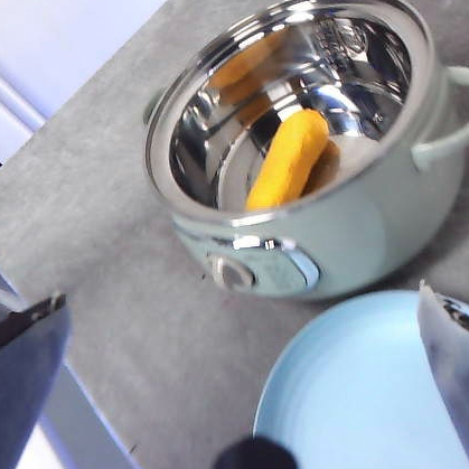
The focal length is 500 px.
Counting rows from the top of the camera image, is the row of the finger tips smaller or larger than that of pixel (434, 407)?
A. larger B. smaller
B

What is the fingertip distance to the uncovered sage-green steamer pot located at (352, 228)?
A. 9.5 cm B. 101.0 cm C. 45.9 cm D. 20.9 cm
D

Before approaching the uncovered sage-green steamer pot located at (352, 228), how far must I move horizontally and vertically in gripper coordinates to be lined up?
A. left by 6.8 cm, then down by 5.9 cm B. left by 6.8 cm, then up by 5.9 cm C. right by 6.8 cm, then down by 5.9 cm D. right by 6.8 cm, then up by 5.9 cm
C

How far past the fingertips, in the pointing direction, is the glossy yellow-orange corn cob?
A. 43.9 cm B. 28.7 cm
B

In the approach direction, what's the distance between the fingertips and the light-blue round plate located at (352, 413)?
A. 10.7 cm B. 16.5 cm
B

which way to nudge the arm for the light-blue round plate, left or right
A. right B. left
A

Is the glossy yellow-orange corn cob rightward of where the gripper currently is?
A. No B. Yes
B

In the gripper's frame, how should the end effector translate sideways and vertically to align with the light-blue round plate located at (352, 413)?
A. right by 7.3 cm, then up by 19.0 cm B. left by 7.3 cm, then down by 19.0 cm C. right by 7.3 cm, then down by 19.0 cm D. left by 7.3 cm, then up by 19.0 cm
C

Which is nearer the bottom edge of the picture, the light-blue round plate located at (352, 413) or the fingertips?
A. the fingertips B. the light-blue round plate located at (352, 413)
B

